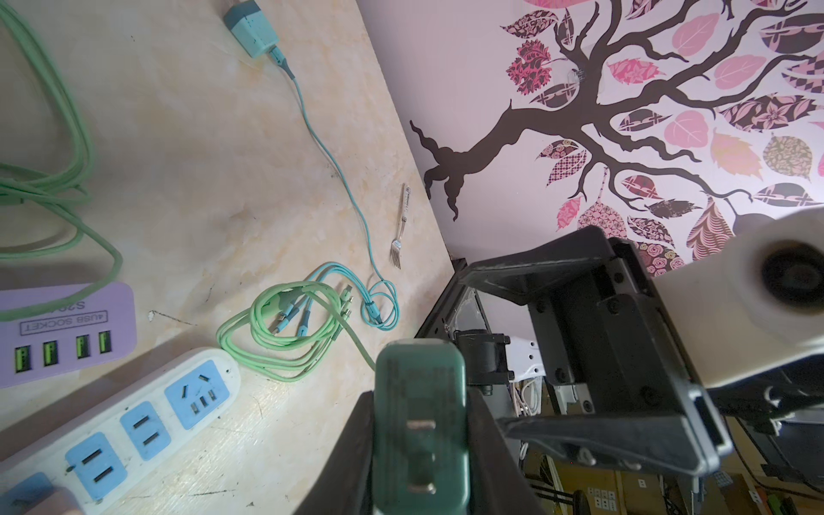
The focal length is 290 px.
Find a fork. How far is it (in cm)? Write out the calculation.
Pixel: (407, 190)
Opposite edges: (394, 265), (405, 184)
Size in the image = sqrt((405 - 394)**2 + (265 - 184)**2) = 82 px
Real size ~ 16.5 cm
Distance from the camera = focal length * real size / size in the image = 290 * 16.5 / 82 = 58.4 cm
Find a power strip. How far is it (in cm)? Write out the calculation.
Pixel: (101, 453)
Opposite edges: (98, 405), (142, 478)
Size in the image = sqrt((142 - 98)**2 + (478 - 405)**2) = 85 px
Real size ~ 5.3 cm
Distance from the camera = focal length * real size / size in the image = 290 * 5.3 / 85 = 18.1 cm
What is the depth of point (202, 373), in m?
0.225
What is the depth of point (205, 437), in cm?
24.2
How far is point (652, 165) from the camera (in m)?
0.539
